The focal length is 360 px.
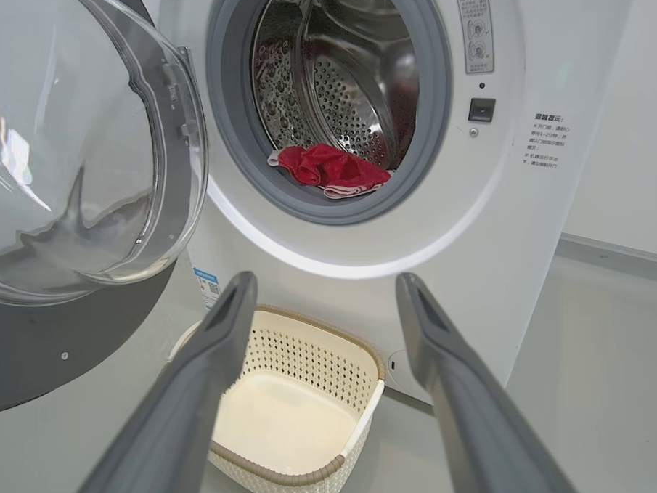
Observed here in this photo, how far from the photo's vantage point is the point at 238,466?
403mm

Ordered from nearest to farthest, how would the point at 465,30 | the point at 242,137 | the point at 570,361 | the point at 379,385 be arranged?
the point at 465,30 → the point at 379,385 → the point at 242,137 → the point at 570,361

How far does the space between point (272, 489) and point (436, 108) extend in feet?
1.557

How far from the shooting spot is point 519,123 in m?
0.332

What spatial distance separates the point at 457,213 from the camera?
409 mm

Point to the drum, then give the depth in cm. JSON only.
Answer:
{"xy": [349, 84], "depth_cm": 79.0}

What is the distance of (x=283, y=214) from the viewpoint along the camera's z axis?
538mm

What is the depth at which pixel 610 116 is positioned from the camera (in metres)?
0.750

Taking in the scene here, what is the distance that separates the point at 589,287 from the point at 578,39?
751mm

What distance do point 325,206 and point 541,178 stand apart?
25.2 centimetres

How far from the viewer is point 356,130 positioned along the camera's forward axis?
0.823m

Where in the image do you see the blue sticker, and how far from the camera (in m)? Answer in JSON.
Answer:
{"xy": [203, 276], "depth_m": 0.685}

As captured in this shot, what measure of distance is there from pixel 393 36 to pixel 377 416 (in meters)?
0.661

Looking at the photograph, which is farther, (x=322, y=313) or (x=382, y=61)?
(x=382, y=61)

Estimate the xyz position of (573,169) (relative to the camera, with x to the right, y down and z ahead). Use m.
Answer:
(0.216, -0.068, 0.328)

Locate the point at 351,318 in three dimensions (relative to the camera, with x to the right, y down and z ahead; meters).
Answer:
(0.033, 0.107, 0.542)

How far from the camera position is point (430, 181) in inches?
16.19

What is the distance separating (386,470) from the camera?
0.492 metres

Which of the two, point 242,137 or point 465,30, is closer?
point 465,30
